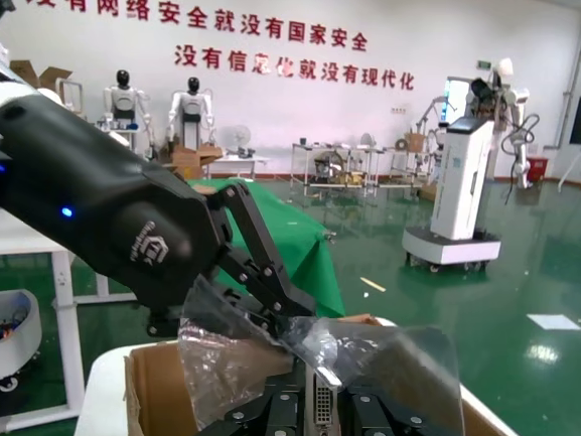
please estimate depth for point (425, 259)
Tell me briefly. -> The picture puts point (425, 259) at a depth of 3.05 m.
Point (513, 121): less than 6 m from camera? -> yes
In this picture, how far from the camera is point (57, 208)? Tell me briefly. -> In camera coordinates, point (57, 208) has a depth of 0.23 m.
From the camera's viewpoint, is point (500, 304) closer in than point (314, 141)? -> yes
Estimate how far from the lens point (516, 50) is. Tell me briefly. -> Measured from the camera, point (516, 50) is 6.44 m away.
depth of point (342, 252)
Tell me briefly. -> The camera sees point (342, 252) at a depth of 3.45 m.
